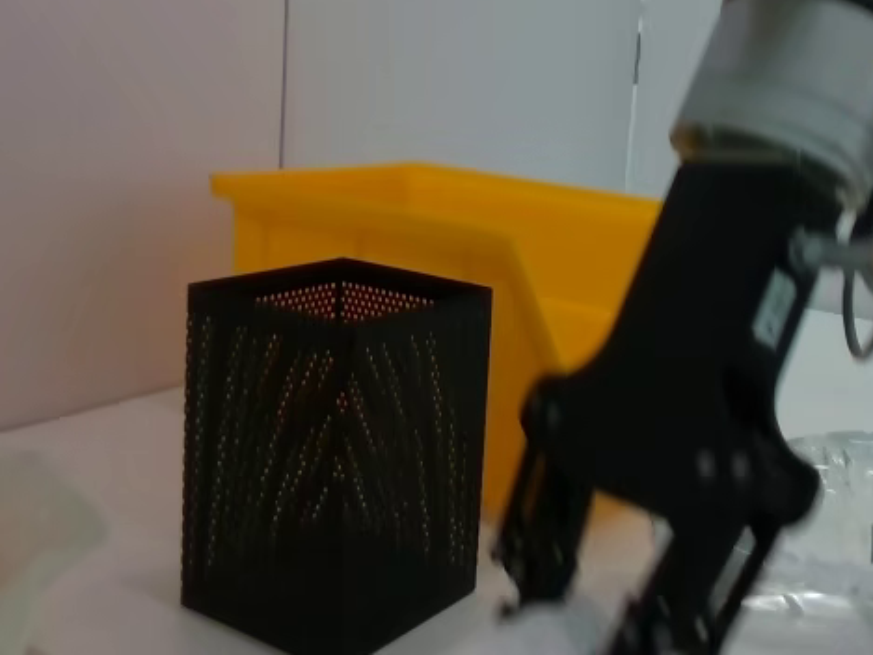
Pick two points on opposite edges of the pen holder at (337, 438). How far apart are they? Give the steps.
True size ≈ 9.6 cm
Opposite edges: (184, 453), (482, 461)
Size in pixels = √((482 - 184)² + (461 - 453)²) = 298 px
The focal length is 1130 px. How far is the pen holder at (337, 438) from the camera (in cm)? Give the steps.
Depth = focal length × true size / size in pixels = 1130 × 9.6 / 298 = 36.4 cm
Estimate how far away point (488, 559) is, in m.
0.426
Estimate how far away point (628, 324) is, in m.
0.281
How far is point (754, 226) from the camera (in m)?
0.277
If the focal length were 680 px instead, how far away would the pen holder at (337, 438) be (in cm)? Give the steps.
Depth = focal length × true size / size in pixels = 680 × 9.6 / 298 = 21.9 cm
